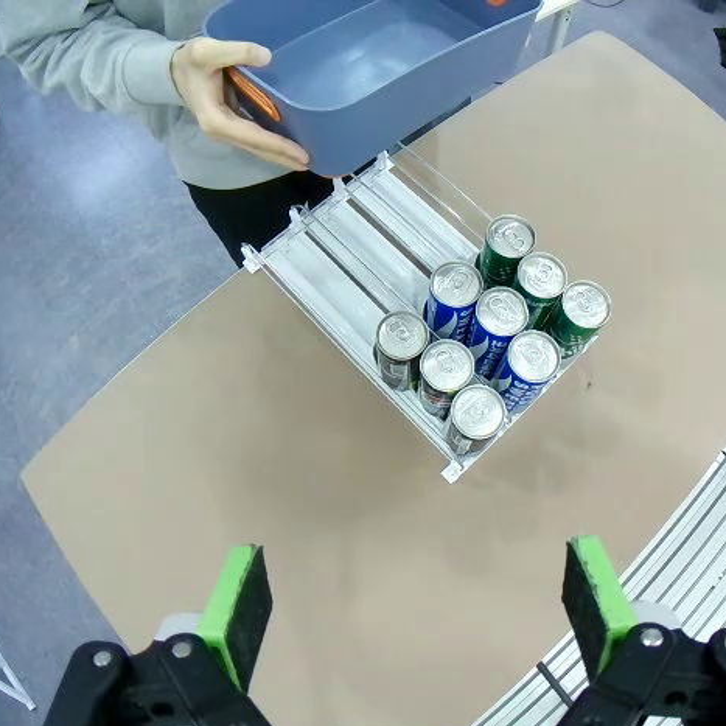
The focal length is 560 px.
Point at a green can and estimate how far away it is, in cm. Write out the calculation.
Location: (582, 311)
Edges: (557, 307), (599, 330)
Span in the image = sqrt((599 - 557)**2 + (330 - 307)**2) = 48 px
Physical span ~ 4.8 cm
Depth = focal length * physical span / span in the image = 560 * 4.8 / 48 = 56.0 cm
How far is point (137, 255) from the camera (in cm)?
168.6
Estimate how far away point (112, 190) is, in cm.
175.9
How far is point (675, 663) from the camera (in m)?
0.089
